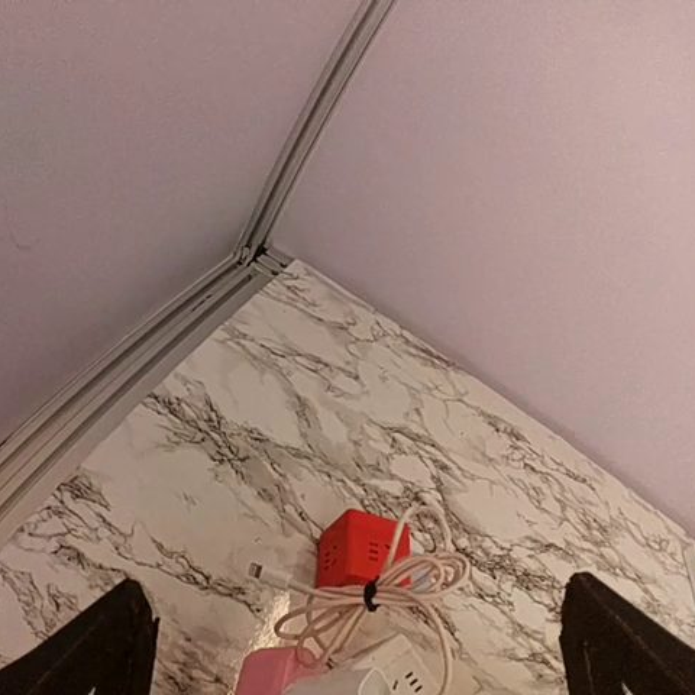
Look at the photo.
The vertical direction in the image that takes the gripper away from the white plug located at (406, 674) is up.
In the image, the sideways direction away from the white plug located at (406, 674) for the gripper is left.
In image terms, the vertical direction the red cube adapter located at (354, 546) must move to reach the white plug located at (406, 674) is down.
